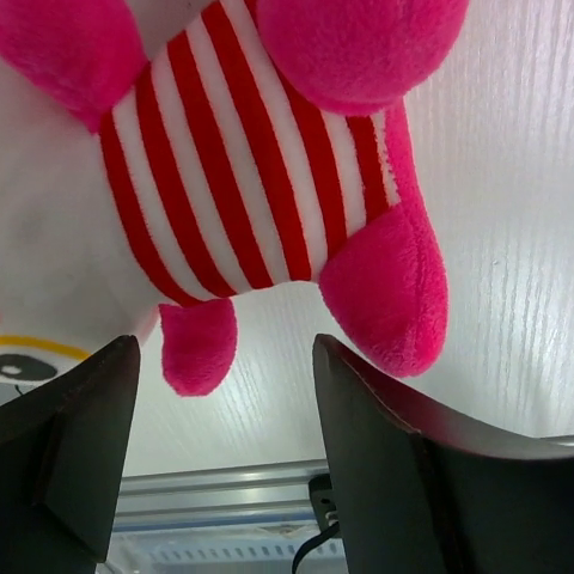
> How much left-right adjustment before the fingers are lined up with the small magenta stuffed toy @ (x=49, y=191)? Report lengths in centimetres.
From here, 4.4 centimetres left.
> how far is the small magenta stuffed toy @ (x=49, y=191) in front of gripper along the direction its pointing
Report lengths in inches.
I'd say 0.4 inches.
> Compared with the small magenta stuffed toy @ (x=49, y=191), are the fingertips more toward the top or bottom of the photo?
The fingertips are closer to the bottom edge than the small magenta stuffed toy @ (x=49, y=191).
